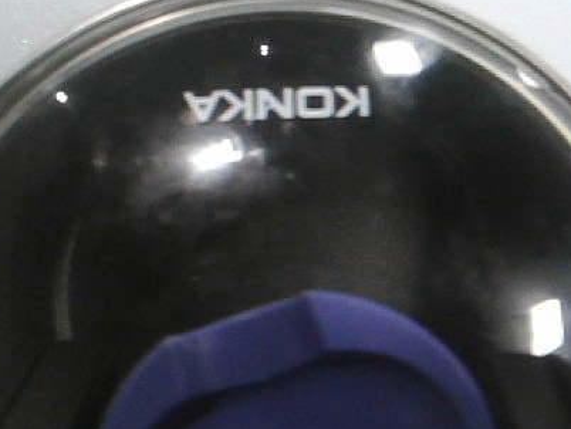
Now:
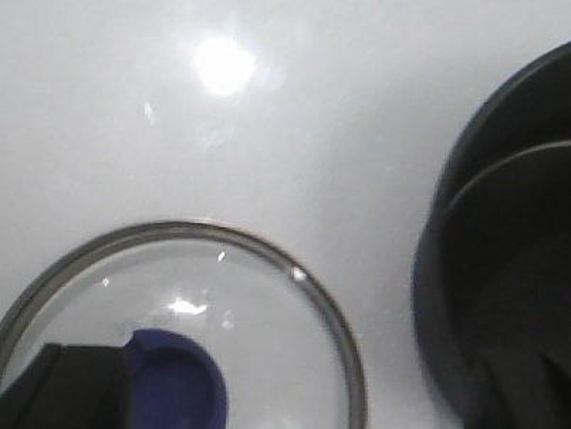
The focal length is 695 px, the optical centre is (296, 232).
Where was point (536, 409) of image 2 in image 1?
on the gripper
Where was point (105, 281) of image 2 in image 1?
out of view
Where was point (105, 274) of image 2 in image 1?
out of view
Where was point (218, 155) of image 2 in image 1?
out of view
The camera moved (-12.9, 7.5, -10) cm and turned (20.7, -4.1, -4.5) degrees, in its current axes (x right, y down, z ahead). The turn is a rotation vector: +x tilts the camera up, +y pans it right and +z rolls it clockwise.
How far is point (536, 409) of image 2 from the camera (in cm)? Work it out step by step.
Match in image 1: it moves with the camera, so can't triangulate
Depth ≈ 9.3 cm
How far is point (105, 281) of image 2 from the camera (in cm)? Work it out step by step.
Match in image 1: out of view, so can't triangulate
Depth ≈ 32.3 cm
